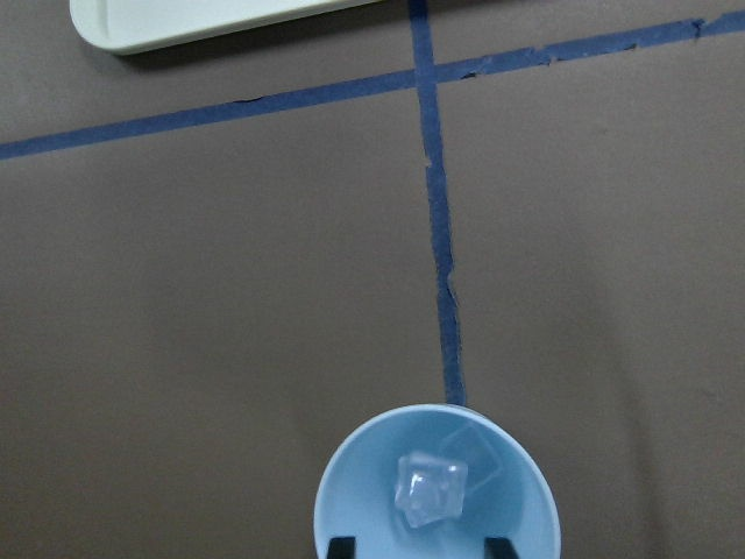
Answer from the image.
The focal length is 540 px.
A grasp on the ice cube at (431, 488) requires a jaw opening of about 2.9 cm.
